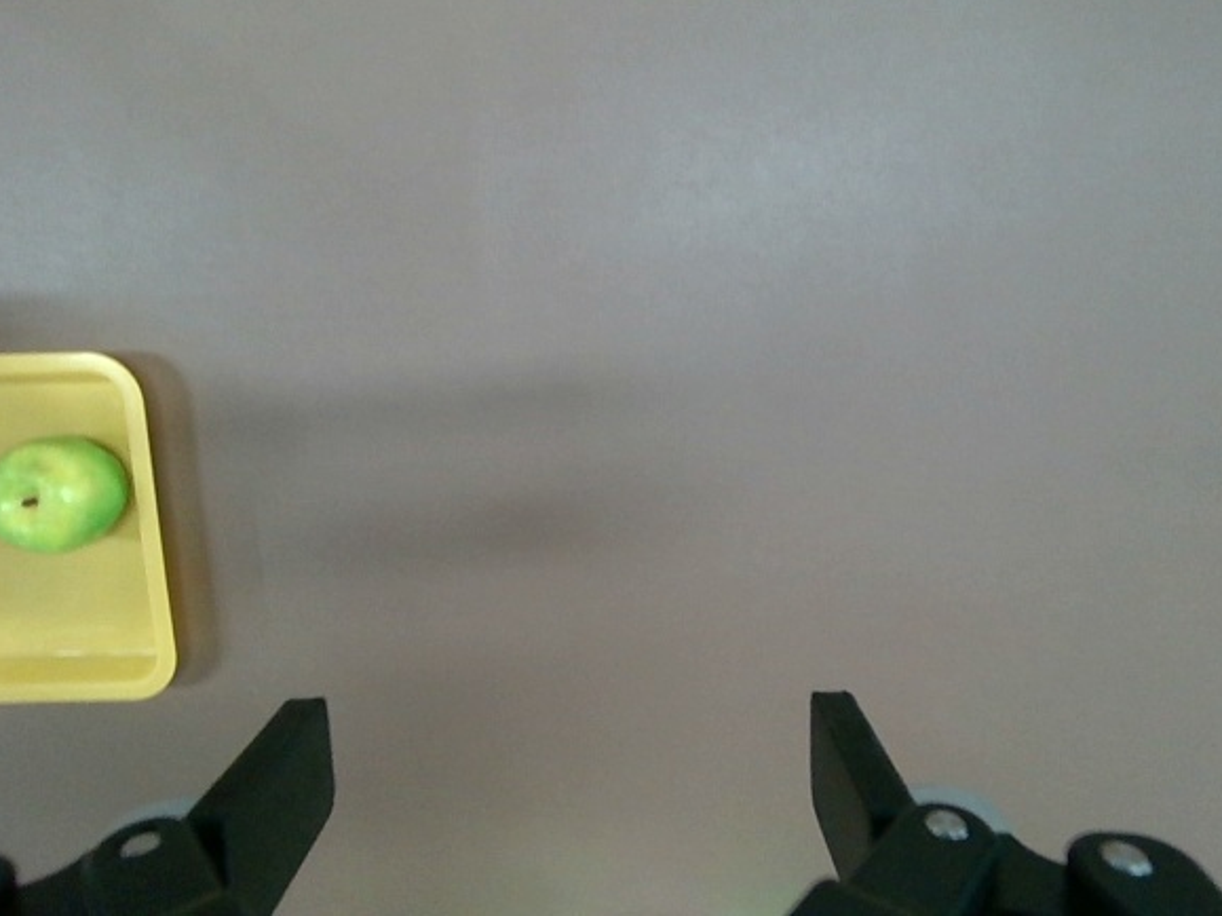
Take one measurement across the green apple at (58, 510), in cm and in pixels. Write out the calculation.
Physical size ≈ 7.7 cm
Opposite edges: (44, 440), (66, 550)
Size in the image = √((66 - 44)² + (550 - 440)²) = 112 px
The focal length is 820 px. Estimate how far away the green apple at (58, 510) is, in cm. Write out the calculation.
Depth = focal length · physical size / size in the image = 820 · 7.7 / 112 = 56.4 cm
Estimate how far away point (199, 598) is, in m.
0.629
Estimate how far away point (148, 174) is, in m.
0.573
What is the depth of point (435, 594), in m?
0.621
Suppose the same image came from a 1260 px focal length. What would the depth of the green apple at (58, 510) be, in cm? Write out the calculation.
Depth = focal length · physical size / size in the image = 1260 · 7.7 / 112 = 86.6 cm
